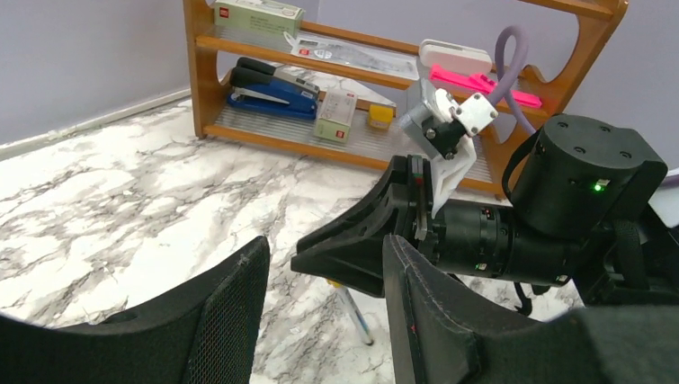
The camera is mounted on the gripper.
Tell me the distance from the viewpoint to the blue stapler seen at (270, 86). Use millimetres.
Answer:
641 millimetres
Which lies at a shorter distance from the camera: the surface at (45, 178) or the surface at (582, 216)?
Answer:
the surface at (582, 216)
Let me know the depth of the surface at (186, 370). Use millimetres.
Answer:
68 millimetres
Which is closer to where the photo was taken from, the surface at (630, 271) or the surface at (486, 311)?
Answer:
the surface at (486, 311)
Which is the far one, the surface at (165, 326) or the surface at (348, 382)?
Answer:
the surface at (348, 382)
